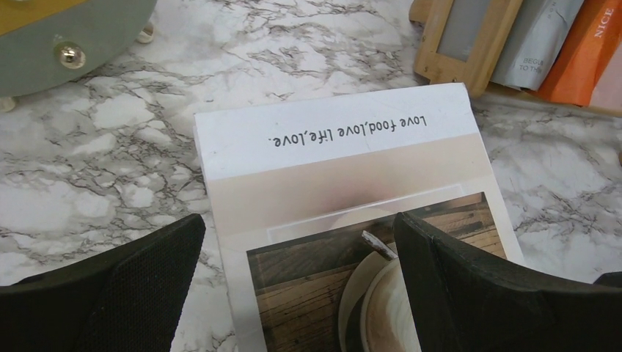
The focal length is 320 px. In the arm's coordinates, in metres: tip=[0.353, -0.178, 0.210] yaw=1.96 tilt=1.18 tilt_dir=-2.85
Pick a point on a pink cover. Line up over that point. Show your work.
Pink cover: pixel (607, 89)
Where the gripper would land: (298, 219)
Error right in the image ≈ 0.299 m
Error up in the image ≈ 0.138 m
Image right, in the arm's axes = (cos(yaw), sin(yaw)) = (cos(1.96), sin(1.96)) = (-0.379, 0.925)
Image up, in the arm's axes = (-sin(yaw), cos(yaw)) = (-0.925, -0.379)
Move = error right * image right + error up * image up = 0.299 * (-0.379, 0.925) + 0.138 * (-0.925, -0.379) = (-0.241, 0.224) m
Target = tip + move = (0.353, -0.178) + (-0.241, 0.224) = (0.112, 0.046) m
Length of the move = sqrt((-0.241)^2 + 0.224^2) = 0.329 m
Already lined up (within 0.02 m)? 0.329 >= 0.02, so no
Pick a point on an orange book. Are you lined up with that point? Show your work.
Orange book: pixel (595, 36)
Where the gripper would land: (298, 219)
Error right in the image ≈ 0.247 m
Error up in the image ≈ 0.160 m
Image right, in the arm's axes = (cos(yaw), sin(yaw)) = (cos(1.96), sin(1.96)) = (-0.379, 0.925)
Image up, in the arm's axes = (-sin(yaw), cos(yaw)) = (-0.925, -0.379)
Move = error right * image right + error up * image up = 0.247 * (-0.379, 0.925) + 0.160 * (-0.925, -0.379) = (-0.242, 0.168) m
Target = tip + move = (0.353, -0.178) + (-0.242, 0.168) = (0.111, -0.010) m
Length of the move = sqrt((-0.242)^2 + 0.168^2) = 0.295 m
Lined up (within 0.02 m)? 0.295 >= 0.02, so no
